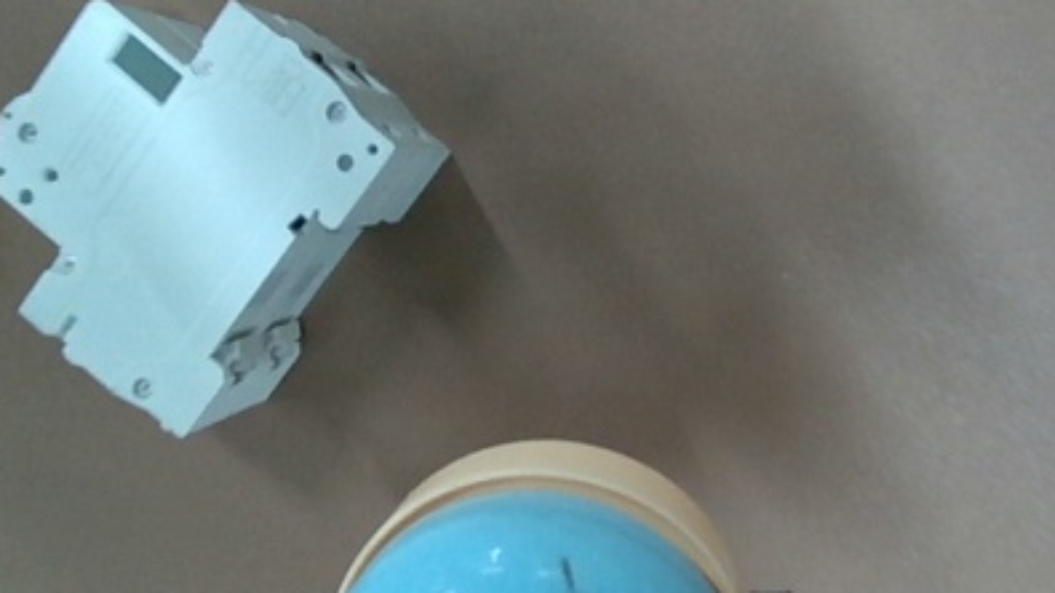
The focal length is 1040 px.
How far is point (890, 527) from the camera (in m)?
0.21
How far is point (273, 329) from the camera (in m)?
0.22
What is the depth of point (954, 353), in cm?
21.1
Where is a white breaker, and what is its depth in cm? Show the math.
Pixel: (201, 174)
Edges: (38, 81), (317, 288)
Apparent size = sqrt((317 - 38)^2 + (288 - 81)^2) = 347 px
Actual size: about 6.6 cm
Distance from the camera = focal length * actual size / apparent size = 1040 * 6.6 / 347 = 19.8 cm
